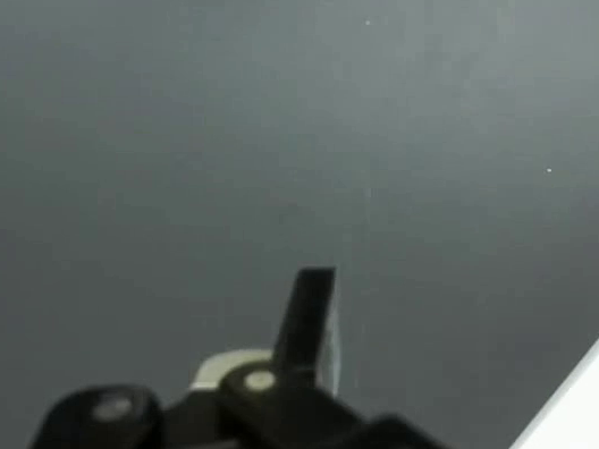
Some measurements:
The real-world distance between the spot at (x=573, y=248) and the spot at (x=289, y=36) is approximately 27.4 centimetres.
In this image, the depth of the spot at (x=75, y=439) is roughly 10.6 centimetres.
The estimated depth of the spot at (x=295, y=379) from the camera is 11.8 centimetres.
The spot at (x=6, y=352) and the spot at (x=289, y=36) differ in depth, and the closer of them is the spot at (x=289, y=36).
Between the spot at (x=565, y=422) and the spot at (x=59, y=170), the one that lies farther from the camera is the spot at (x=565, y=422).
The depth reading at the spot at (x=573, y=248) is 63.2 centimetres.
